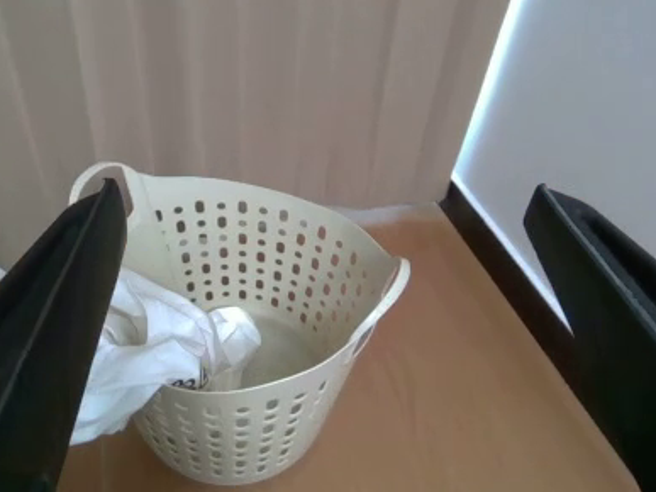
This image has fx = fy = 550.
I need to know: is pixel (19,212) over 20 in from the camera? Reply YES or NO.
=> YES
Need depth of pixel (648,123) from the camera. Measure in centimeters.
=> 86.6 cm
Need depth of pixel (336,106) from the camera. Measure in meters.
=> 1.124 m
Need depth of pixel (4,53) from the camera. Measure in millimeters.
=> 849 mm
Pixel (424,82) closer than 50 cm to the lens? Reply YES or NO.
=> NO
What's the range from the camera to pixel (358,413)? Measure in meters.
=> 0.978 m
